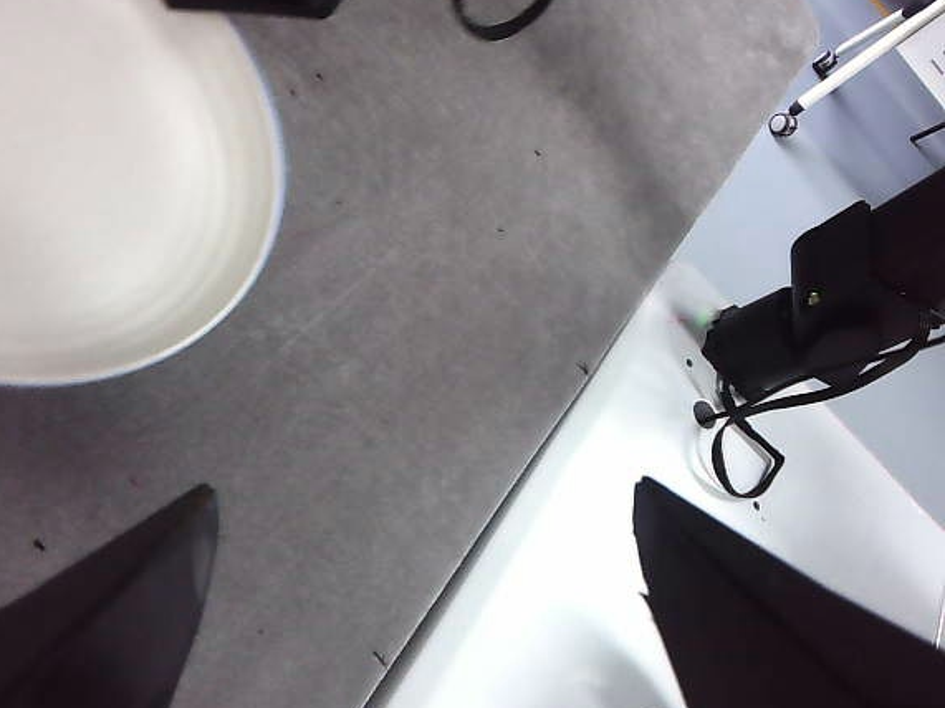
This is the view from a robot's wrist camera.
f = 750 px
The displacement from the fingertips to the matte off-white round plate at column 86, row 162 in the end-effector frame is fourteen centimetres to the left, two centimetres up and twenty-one centimetres forward.
